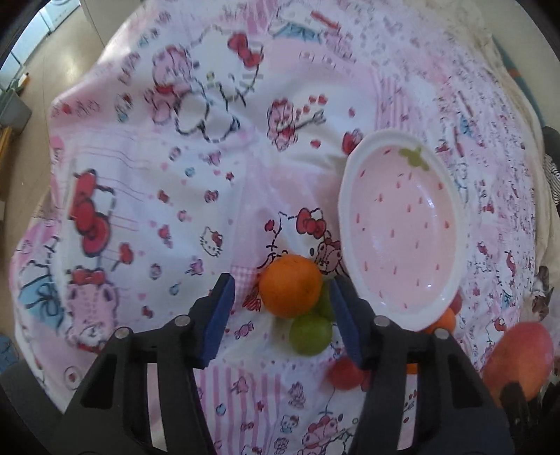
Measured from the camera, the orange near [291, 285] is 13cm away.
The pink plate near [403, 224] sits 20cm from the camera.
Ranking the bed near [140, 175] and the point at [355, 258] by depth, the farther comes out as the point at [355, 258].
